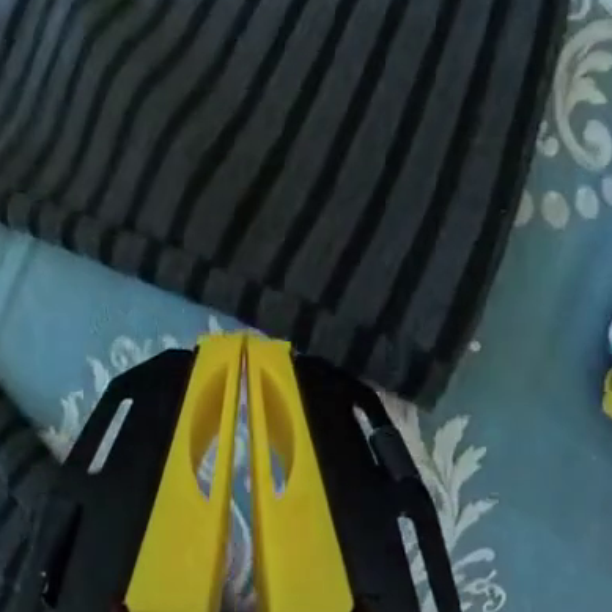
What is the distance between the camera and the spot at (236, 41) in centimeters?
Roughly 19 cm.
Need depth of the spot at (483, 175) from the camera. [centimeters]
Roughly 18 cm.
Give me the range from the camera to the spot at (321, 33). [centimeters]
Roughly 19 cm.
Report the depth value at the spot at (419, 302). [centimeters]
Roughly 17 cm.
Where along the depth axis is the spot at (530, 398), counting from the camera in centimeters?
Roughly 18 cm.
